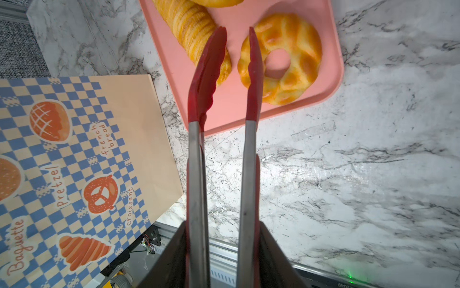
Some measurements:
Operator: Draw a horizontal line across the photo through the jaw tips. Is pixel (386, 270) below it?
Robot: Yes.
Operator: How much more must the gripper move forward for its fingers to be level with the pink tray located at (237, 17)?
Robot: 8.8 inches.
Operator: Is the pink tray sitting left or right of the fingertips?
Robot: Right.
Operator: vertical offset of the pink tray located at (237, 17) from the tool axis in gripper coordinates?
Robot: 5.1 inches up.
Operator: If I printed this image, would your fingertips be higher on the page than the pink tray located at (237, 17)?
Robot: No.
